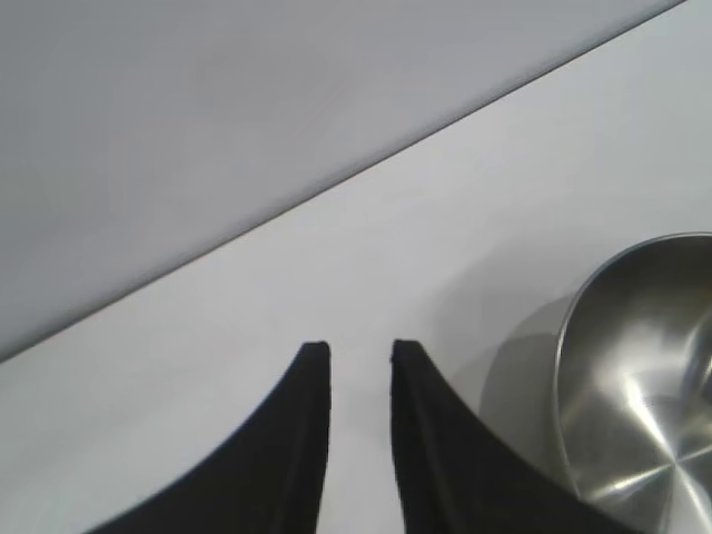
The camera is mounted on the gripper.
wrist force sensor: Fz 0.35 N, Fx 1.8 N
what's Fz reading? 0.35 N
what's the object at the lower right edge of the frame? a shiny metal bowl
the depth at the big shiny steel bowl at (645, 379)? 14 inches
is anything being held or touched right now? no, nothing
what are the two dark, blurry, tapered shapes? They look like the robot's gripper fingers.
